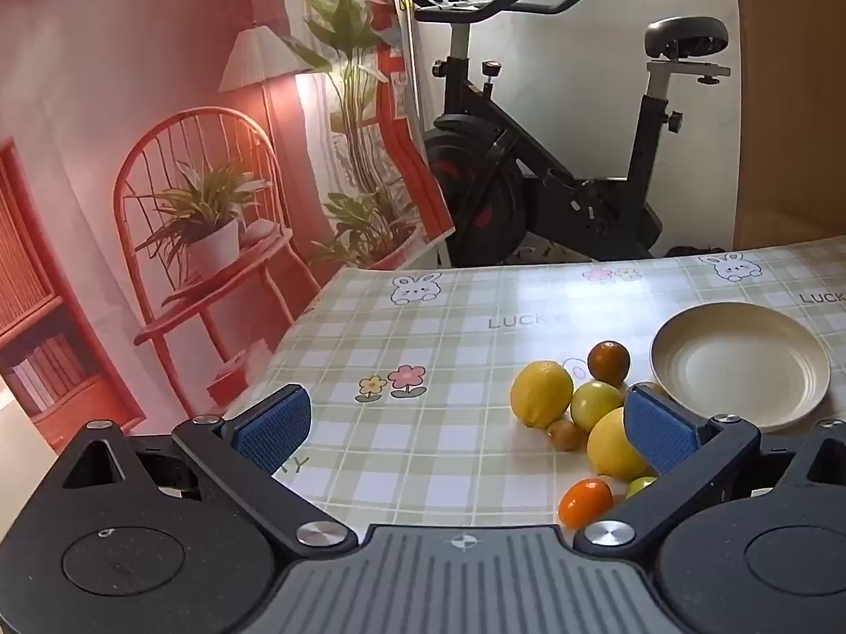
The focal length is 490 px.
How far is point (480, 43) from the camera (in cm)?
151.2
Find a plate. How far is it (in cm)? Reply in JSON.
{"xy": [745, 359], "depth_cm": 45.0}
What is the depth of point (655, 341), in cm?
47.0
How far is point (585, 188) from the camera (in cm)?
107.1
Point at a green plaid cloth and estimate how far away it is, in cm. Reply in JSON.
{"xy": [407, 365], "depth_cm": 54.6}
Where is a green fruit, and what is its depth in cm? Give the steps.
Position in the image: (596, 397)
Edges: (572, 419), (613, 385)
Span in the image = √((613 - 572)² + (419 - 385)²) = 53 px
Actual span ≈ 4.6 cm
Distance from the camera = focal length · actual span / span in the image = 490 · 4.6 / 53 = 42.5 cm
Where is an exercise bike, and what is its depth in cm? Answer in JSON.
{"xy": [476, 147], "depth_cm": 138.0}
